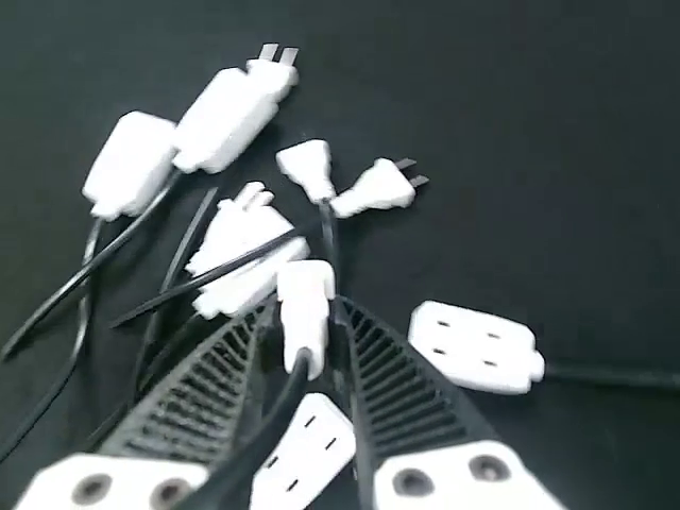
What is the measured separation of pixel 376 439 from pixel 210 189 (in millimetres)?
199

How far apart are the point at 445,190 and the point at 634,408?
0.127 meters

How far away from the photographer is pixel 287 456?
0.194m

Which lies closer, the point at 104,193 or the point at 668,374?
the point at 668,374

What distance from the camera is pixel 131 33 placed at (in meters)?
0.304

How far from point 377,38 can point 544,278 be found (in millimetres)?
167

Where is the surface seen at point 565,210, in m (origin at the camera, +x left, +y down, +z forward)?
(-0.113, -0.018, 0.237)

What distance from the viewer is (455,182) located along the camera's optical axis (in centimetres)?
24.8

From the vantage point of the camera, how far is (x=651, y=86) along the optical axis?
25.8 cm

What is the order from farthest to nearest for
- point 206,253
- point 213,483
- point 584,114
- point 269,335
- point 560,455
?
point 584,114 → point 206,253 → point 560,455 → point 269,335 → point 213,483

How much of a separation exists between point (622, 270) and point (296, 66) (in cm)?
20.3

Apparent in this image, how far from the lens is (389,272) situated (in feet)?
0.765

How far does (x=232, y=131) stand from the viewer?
9.76 inches

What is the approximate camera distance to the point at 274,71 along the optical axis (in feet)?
0.894

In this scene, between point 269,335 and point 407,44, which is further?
point 407,44

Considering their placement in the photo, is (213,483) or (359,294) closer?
(213,483)

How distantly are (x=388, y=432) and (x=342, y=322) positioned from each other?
1.53 inches

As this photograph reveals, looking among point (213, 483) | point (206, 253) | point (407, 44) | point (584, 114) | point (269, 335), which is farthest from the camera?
point (407, 44)

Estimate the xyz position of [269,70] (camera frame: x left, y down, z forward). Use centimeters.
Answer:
(3.6, -9.9, 27.2)

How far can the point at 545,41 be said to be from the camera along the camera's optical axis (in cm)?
27.4

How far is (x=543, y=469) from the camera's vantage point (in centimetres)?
19.8

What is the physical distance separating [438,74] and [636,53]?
0.358 feet

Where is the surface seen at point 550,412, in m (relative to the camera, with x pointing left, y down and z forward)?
(-0.092, 0.070, 0.205)
